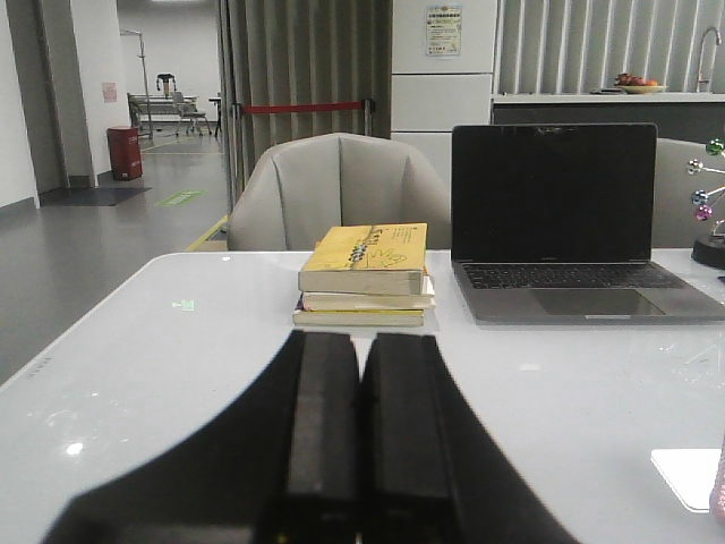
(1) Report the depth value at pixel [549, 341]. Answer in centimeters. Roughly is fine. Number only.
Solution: 61
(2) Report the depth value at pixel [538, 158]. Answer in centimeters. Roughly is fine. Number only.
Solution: 82
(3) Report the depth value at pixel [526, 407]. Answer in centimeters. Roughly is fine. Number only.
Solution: 49
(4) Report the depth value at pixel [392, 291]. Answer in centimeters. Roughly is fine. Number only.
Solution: 64
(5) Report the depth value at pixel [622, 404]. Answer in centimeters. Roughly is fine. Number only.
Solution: 49
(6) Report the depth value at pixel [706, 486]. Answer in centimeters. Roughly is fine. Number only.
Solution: 39
